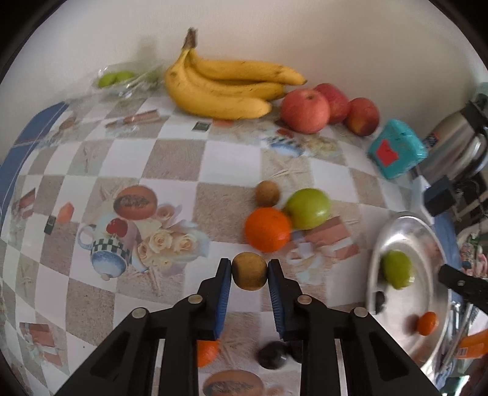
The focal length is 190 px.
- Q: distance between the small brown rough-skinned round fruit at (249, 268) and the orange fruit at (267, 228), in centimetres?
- 4.4 centimetres
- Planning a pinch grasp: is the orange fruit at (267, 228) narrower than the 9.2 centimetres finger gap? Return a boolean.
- True
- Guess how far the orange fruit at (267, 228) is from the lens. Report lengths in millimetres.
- 146 millimetres
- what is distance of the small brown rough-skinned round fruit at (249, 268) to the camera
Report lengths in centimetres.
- 11.0 centimetres
